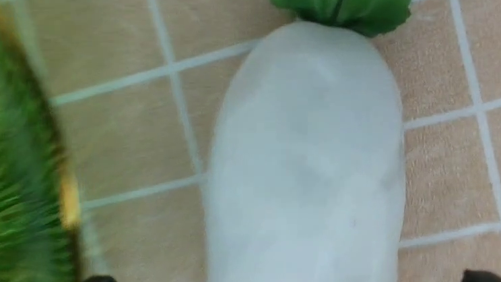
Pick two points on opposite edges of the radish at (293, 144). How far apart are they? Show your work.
Real size ≈ 5.0 cm
Opposite edges: (214, 135), (403, 157)
Apparent size = √((403 - 214)² + (157 - 135)²) = 190 px
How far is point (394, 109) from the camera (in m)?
0.157
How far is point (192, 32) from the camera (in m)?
0.196
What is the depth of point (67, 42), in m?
0.204
